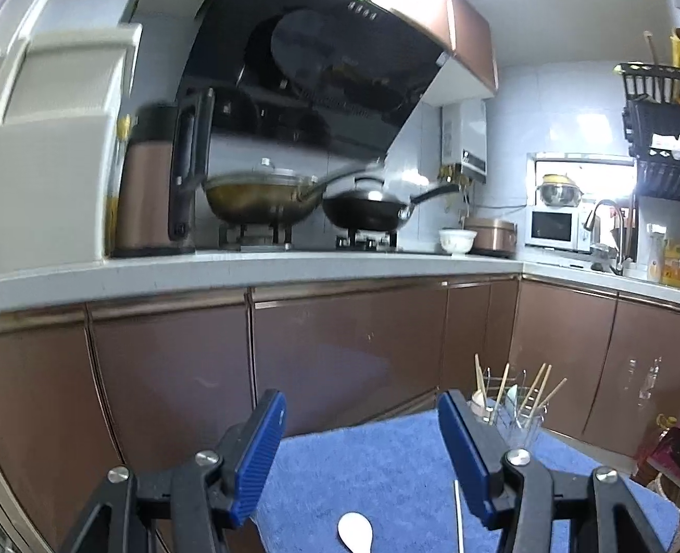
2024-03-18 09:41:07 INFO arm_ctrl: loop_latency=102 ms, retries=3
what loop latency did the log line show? the loop latency was 102 ms.
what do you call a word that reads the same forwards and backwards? it's called a palindrome.
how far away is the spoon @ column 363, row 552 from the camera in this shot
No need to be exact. 280 mm
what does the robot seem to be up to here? sorting utensils into a holder
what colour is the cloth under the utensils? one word blue
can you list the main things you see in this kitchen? there are two lidded pans on a stove, a range hood, a white bowl, a microwave, a tap, cabinets, a spoon and a holder with sticks in it.
